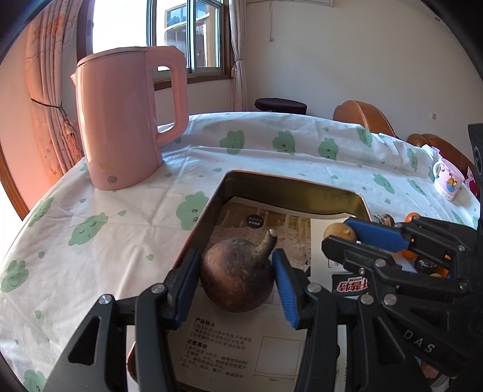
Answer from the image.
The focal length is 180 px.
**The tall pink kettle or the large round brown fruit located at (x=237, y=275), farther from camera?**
The tall pink kettle.

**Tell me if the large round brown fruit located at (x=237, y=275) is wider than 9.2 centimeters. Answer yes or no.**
No.

